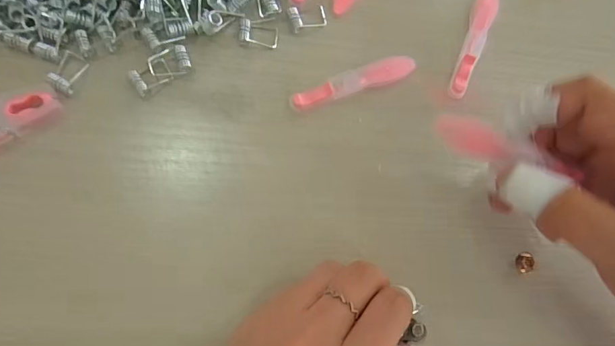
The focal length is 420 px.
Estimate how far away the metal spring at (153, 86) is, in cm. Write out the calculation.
Edges: (128, 73), (172, 80)
True size ≈ 2.5 cm
Apparent size = √((172 - 128)² + (80 - 73)²) = 45 px
Depth = focal length × true size / apparent size = 420 × 2.5 / 45 = 23.3 cm
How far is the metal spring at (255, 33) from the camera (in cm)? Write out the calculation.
Edges: (238, 30), (278, 38)
True size ≈ 2.4 cm
Apparent size = √((278 - 238)² + (38 - 30)²) = 41 px
Depth = focal length × true size / apparent size = 420 × 2.4 / 41 = 24.6 cm
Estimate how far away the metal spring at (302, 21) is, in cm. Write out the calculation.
Edges: (288, 19), (327, 19)
True size ≈ 2.3 cm
Apparent size = 327 - 288 = 39 px
Depth = focal length × true size / apparent size = 420 × 2.3 / 39 = 24.8 cm
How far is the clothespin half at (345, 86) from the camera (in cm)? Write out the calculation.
Edges: (290, 105), (415, 61)
True size ≈ 7.7 cm
Apparent size = √((415 - 290)² + (105 - 61)²) = 133 px
Depth = focal length × true size / apparent size = 420 × 7.7 / 133 = 24.3 cm
